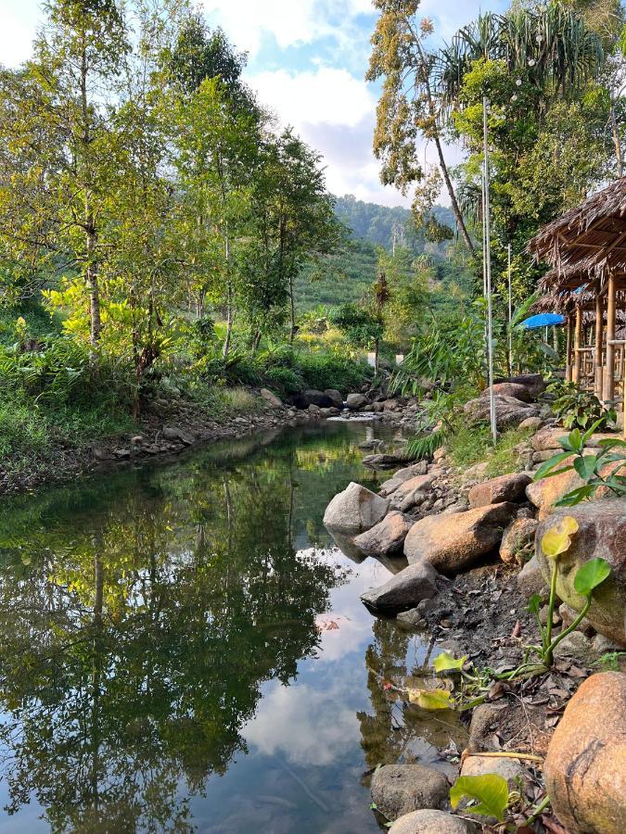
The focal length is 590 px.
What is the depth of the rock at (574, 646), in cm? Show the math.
Edges: (555, 648), (590, 648)
Real span: about 19.3 cm
Span in pixels = 590 - 555 = 35 px
Depth = focal length * real span / span in pixels = 590 * 19.3 / 35 = 325.3 cm
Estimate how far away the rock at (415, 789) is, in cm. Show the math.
Edges: (370, 791), (449, 791)
Real span: about 34.5 cm
Span in pixels = 449 - 370 = 79 px
Depth = focal length * real span / span in pixels = 590 * 34.5 / 79 = 257.7 cm
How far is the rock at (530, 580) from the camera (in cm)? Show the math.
Edges: (531, 558), (546, 594)
Real span: about 27.7 cm
Span in pixels = sqrt((546 - 531)^2 + (594 - 558)^2) = 39 px
Depth = focal length * real span / span in pixels = 590 * 27.7 / 39 = 419.1 cm
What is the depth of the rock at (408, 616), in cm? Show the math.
Edges: (397, 621), (421, 613)
Real span: about 18.8 cm
Span in pixels = sqrt((421 - 397)^2 + (621 - 613)^2) = 25 px
Depth = focal length * real span / span in pixels = 590 * 18.8 / 25 = 443.7 cm
